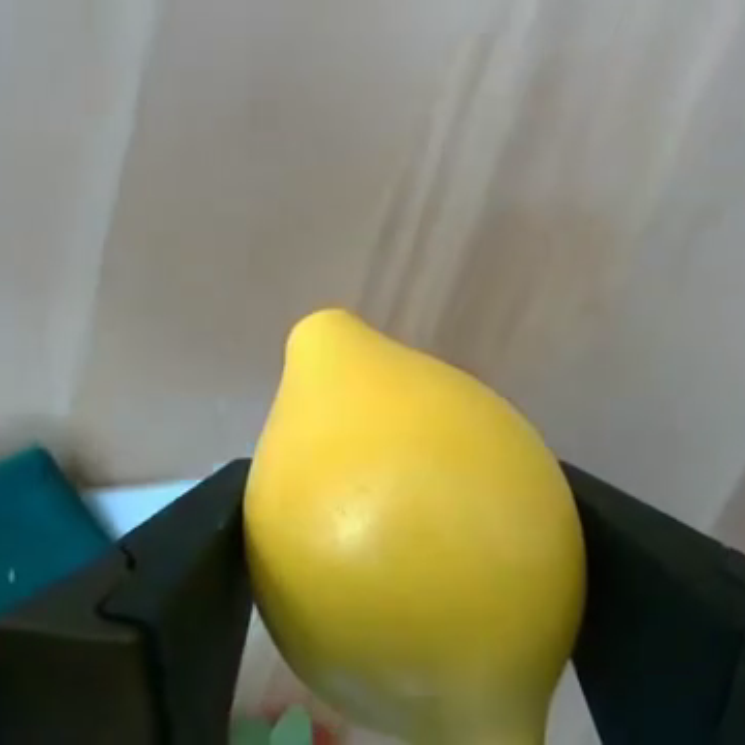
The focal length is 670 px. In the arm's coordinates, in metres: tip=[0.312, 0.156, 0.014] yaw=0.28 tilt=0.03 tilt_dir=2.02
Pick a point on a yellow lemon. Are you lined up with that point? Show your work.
Yellow lemon: at (408, 547)
Going straight down, the gripper lands at: (412, 495)
Gap right in the image ≈ -0.003 m
Gap up in the image ≈ 0.010 m (measured in the arm's xy plane; from this camera angle, the point appears below the landing spot)
Image right, in the arm's axes = (cos(yaw), sin(yaw)) = (cos(0.28), sin(0.28)) = (0.961, 0.276)
Image up, in the arm's axes = (-sin(yaw), cos(yaw)) = (-0.276, 0.961)
Move = gap right · image right + gap up · image up = -0.003 · (0.961, 0.276) + 0.010 · (-0.276, 0.961) = (-0.006, 0.009) m
Target = tip + move = (0.312, 0.156) + (-0.006, 0.009) = (0.306, 0.165) m
Length of the move = √((-0.006)² + 0.009²) = 0.011 m
Lined up (within 0.02 m)? 0.011 < 0.02, so yes
